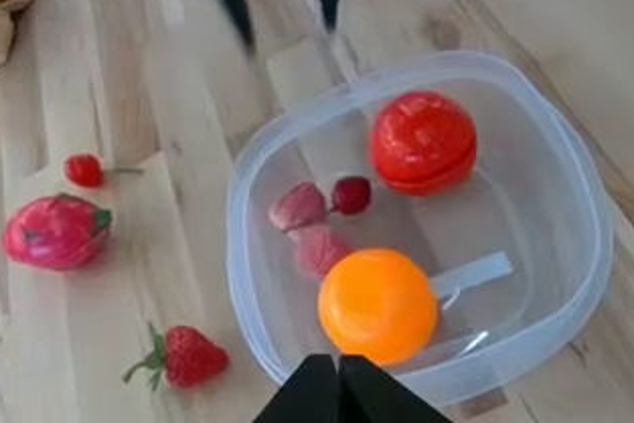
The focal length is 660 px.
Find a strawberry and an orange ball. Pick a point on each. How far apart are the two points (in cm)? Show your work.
Strawberry: at (189, 359), depth: about 34.2 cm
Orange ball: at (377, 308), depth: about 28.4 cm
Gap across the image: about 9.4 cm
Depth gap = 34.2 - 28.4 = 5.8 cm
Straight-line distance = sqrt(gap across the image^2 + depth gap^2) = sqrt(9.4^2 + 5.8^2) = 11.0 cm
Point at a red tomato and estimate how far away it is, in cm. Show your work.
Position in the image: (424, 128)
Edges: (371, 143), (474, 143)
Size in the image = 474 - 371 = 103 px
Physical size: about 4.9 cm
Depth = focal length * physical size / size in the image = 660 * 4.9 / 103 = 31.4 cm
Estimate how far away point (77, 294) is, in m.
0.413
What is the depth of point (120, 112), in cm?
47.6
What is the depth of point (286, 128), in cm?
40.7
